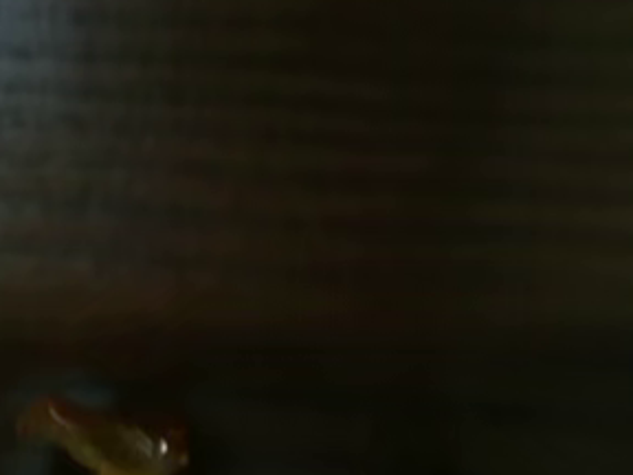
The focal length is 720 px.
Operator: distance camera the surface at [289, 73]
Measure in centimeters. A rough figure will do. Answer in JSON.
Robot: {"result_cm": 7}
Operator: distance camera the surface at [185, 185]
Measure in centimeters. A rough figure will do. Answer in JSON.
Robot: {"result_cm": 7}
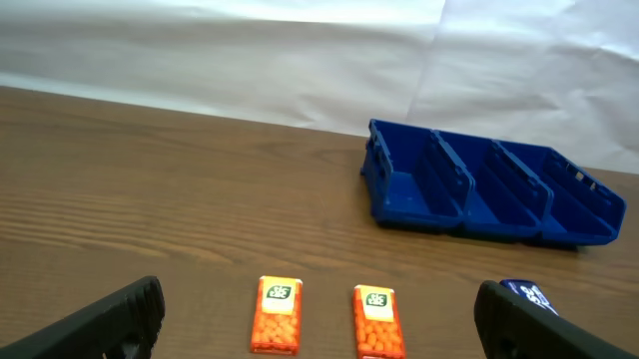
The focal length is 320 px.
Operator: distance camera the surface at [295, 202]
Measure in centimeters. A rough figure will do. Answer in JSON.
Robot: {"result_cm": 41}
Operator: distance camera the surface at [498, 199]
Measure in centimeters. A rough figure will do. Answer in JSON.
Robot: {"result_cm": 46}
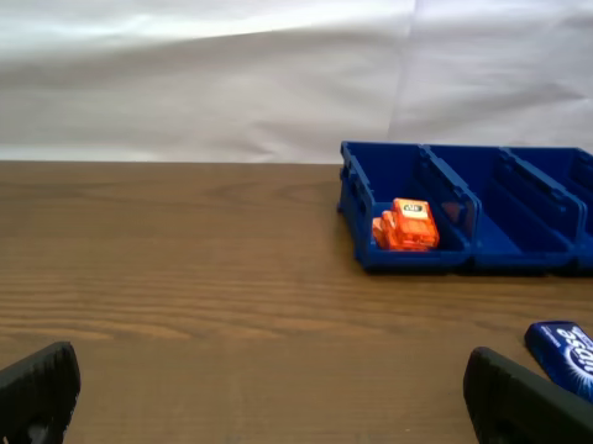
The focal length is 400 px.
Operator: distance camera the surface at [290, 159]
Measure in centimeters. A rough figure will do. Answer in JSON.
Robot: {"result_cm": 62}
Operator: distance camera the surface at [135, 415]
Measure in centimeters. A rough figure will do. Answer in JSON.
Robot: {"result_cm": 26}
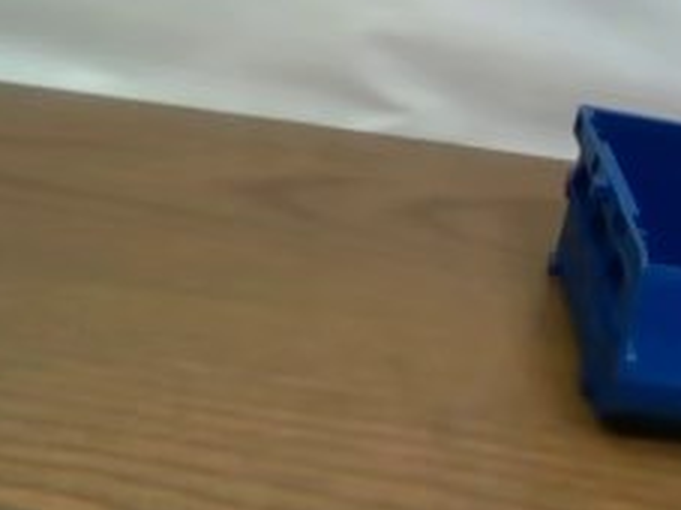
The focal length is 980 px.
Operator: distance camera the surface at [4, 133]
Measure in centimeters. A rough figure will do. Answer in JSON.
Robot: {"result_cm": 56}
Operator: distance camera the surface at [91, 262]
Measure in centimeters. A rough figure will do. Answer in JSON.
Robot: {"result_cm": 46}
